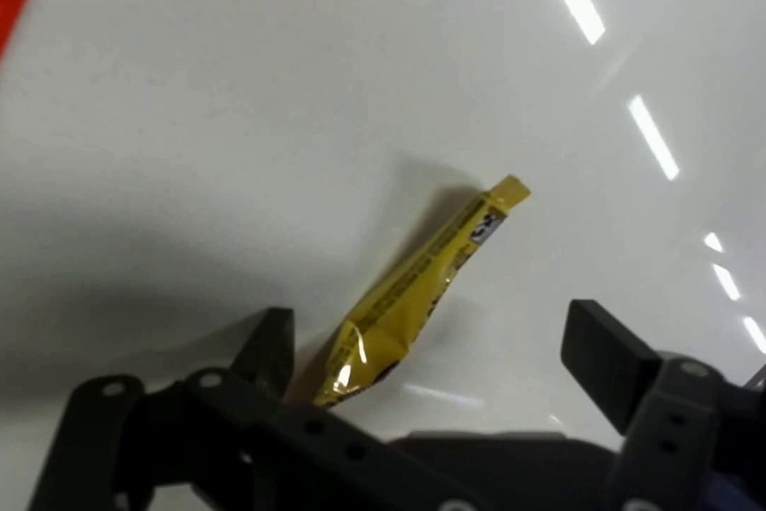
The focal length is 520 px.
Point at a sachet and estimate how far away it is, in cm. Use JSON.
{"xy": [411, 301], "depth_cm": 16.5}
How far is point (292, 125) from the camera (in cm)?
12.2
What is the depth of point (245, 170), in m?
0.12
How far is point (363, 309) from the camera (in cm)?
16.7
